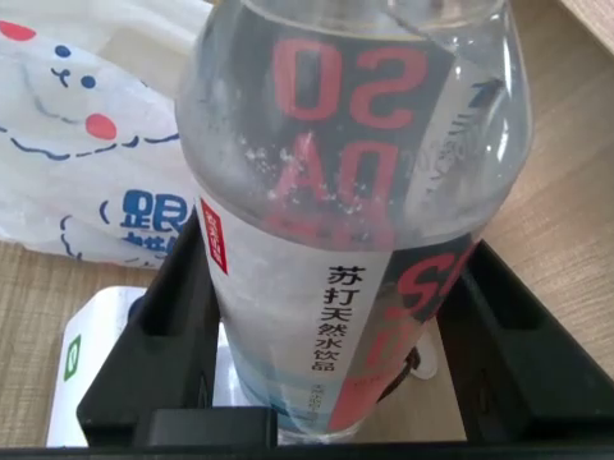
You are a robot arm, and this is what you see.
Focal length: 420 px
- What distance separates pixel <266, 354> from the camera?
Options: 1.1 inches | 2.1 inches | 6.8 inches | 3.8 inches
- 3.8 inches
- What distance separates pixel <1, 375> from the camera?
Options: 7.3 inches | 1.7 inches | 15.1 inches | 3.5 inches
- 7.3 inches
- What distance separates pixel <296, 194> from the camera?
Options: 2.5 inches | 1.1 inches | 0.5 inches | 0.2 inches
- 2.5 inches
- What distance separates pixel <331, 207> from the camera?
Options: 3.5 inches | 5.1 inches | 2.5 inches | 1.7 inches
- 2.5 inches
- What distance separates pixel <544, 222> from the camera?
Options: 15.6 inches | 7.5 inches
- 15.6 inches
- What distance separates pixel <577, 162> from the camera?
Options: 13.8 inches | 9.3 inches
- 13.8 inches
